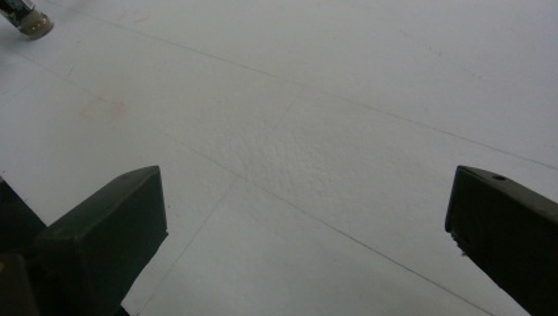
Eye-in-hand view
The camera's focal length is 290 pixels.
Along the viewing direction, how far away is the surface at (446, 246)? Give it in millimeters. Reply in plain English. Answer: Maybe 158 mm.
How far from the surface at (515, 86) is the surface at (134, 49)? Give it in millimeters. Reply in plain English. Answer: 353 mm
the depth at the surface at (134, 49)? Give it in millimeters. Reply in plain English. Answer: Close to 316 mm.
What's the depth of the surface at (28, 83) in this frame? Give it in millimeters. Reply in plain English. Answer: I'd estimate 327 mm.
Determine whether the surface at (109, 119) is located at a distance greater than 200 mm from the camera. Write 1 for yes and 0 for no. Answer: 1
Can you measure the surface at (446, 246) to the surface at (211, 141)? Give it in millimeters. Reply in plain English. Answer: The distance is about 175 mm.
